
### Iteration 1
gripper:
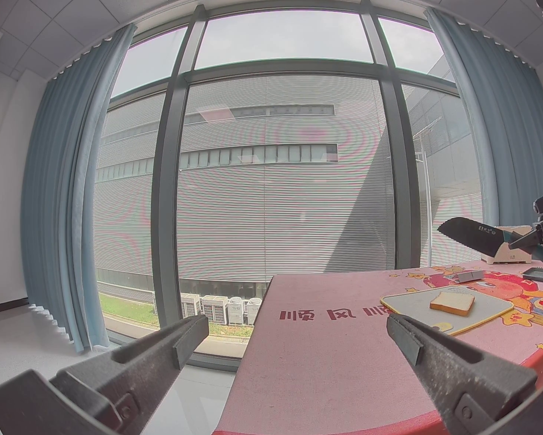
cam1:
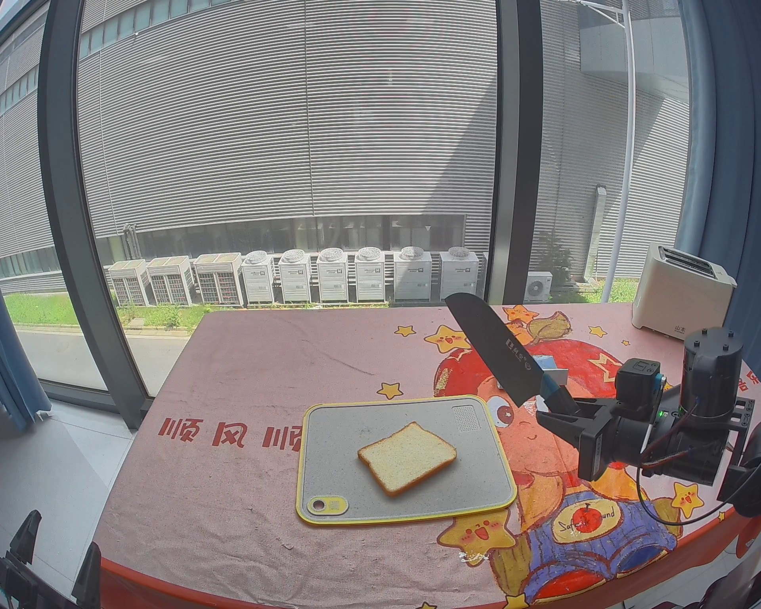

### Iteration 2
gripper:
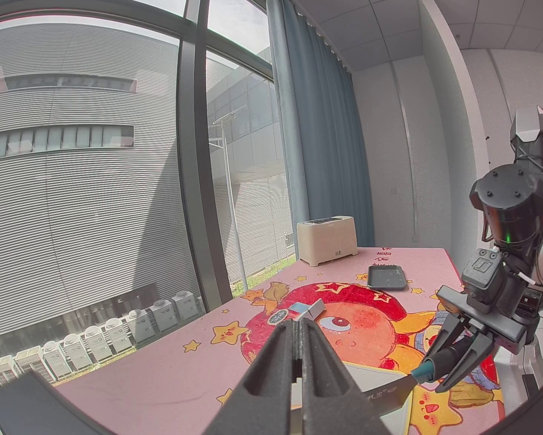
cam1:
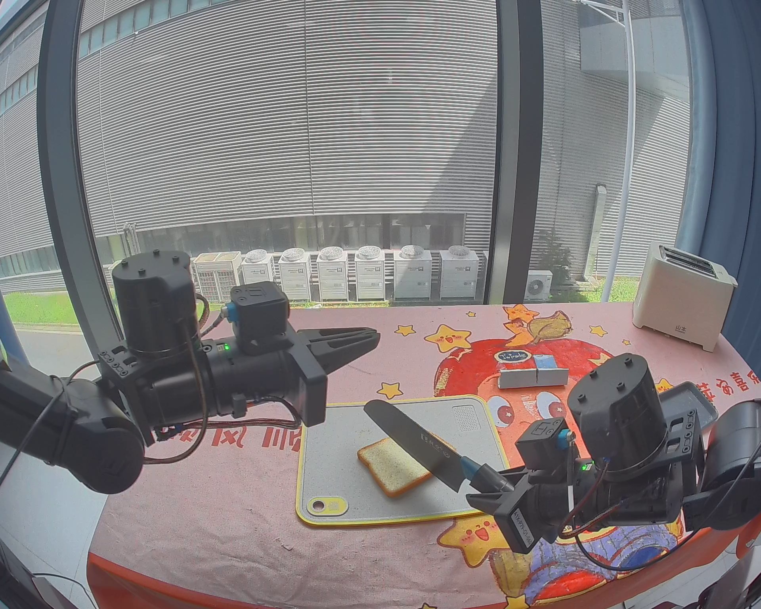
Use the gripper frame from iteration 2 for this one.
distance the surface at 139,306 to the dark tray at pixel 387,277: 86.4 cm
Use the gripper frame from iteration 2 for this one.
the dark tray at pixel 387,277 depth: 49.1 cm
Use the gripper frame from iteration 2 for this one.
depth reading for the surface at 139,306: 61.9 cm
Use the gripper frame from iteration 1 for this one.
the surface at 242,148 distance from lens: 111.4 cm
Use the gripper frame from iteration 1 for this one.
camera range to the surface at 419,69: 97.9 cm
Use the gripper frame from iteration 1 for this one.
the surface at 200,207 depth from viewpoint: 112.2 cm
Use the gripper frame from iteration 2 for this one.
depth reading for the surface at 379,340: 27.4 cm
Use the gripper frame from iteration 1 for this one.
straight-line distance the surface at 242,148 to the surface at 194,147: 31.4 cm
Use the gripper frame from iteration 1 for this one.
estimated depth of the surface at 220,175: 111.9 cm
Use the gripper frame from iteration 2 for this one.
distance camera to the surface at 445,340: 12.7 cm
